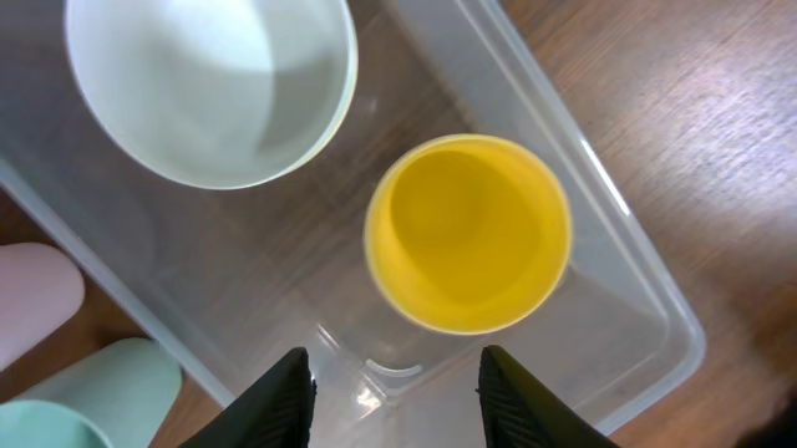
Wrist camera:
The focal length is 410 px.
Which way would a fan aimed from the yellow cup near (455, 205) at the pink cup near (40, 274) push the air, left or right as seen by the camera?
Answer:
left
Would the claim 'the pink cup near (40, 274) sits to the left of the yellow cup near (455, 205) from the camera's view' be a mistake?
Answer:
no
